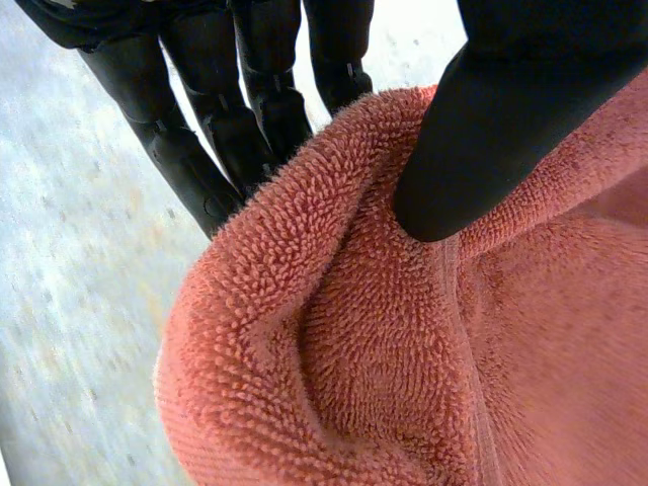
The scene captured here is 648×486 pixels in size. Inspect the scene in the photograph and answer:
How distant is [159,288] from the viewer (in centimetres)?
53.5

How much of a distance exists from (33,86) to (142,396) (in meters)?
0.502

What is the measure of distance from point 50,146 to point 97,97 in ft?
0.336

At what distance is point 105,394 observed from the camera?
49.8cm

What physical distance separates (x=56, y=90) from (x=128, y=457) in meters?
0.544

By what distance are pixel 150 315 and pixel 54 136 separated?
318 mm

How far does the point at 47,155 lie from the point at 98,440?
0.409 meters

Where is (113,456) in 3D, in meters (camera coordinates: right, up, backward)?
(-0.253, -0.252, -0.472)

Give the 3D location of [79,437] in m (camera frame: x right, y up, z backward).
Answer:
(-0.299, -0.233, -0.479)

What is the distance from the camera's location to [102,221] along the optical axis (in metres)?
0.560

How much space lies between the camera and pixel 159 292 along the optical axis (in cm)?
53.3

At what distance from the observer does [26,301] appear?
525mm

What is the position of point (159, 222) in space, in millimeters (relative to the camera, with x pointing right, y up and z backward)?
(-235, 34, -562)

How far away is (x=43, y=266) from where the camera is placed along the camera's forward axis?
0.539m

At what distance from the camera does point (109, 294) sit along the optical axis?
532mm

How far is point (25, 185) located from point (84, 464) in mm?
389

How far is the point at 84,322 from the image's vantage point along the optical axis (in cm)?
52.1

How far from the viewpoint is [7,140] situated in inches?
22.99
